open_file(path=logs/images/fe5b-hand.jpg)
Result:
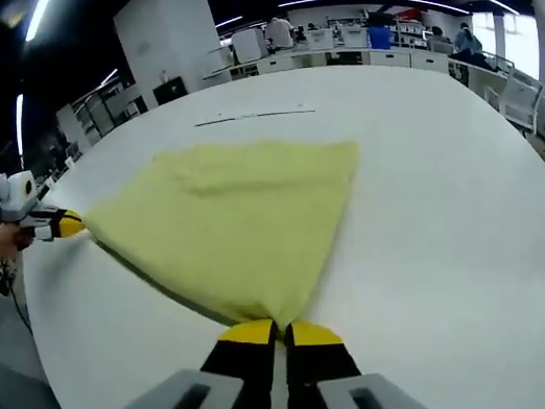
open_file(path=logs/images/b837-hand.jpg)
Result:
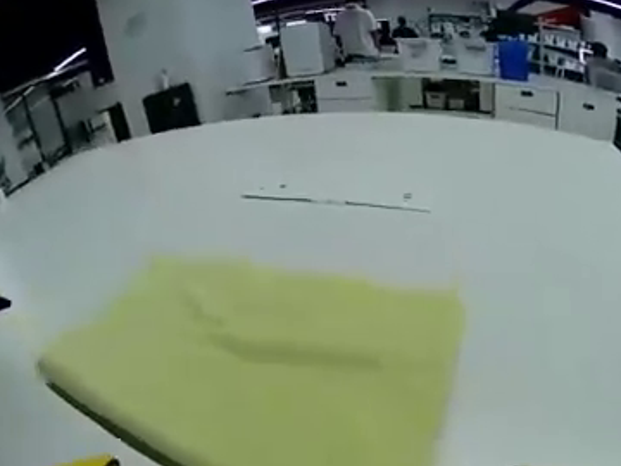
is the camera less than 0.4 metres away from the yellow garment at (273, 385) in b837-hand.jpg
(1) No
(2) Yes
(2)

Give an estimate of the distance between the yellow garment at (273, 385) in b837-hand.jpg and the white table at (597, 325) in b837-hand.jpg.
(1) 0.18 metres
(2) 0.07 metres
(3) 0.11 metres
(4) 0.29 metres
(4)

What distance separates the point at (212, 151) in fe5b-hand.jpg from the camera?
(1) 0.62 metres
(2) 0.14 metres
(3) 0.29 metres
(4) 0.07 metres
(3)

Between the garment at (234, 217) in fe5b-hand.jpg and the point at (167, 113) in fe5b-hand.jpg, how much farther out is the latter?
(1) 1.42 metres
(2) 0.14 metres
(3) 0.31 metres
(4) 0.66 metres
(4)

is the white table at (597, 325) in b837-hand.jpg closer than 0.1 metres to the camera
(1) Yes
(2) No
(2)

